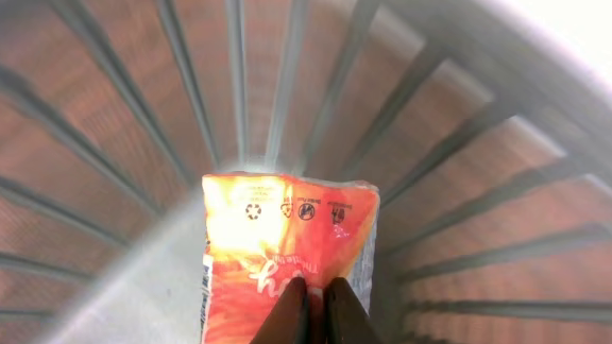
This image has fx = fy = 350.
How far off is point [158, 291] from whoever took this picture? 301 millimeters.
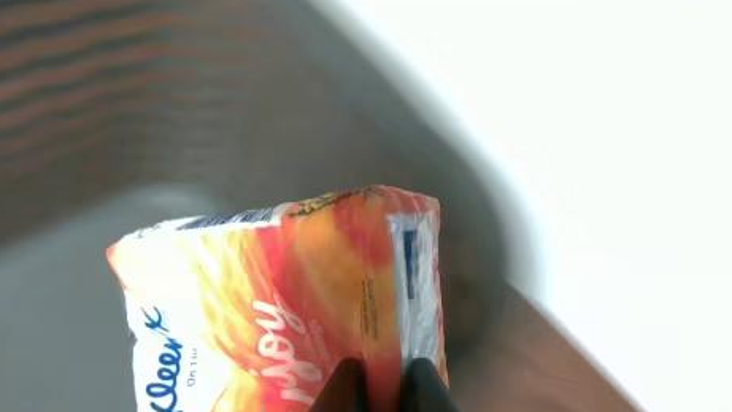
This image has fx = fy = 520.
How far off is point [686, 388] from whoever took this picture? 522 millimeters.
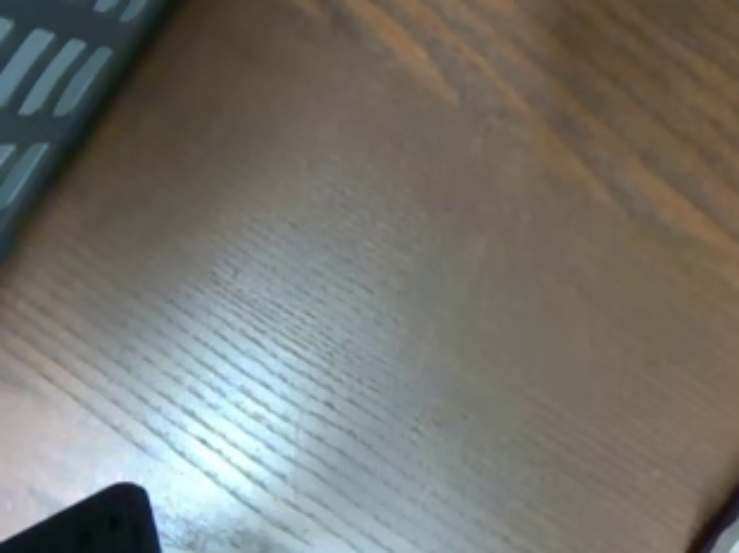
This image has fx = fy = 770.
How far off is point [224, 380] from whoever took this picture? 320 millimeters.
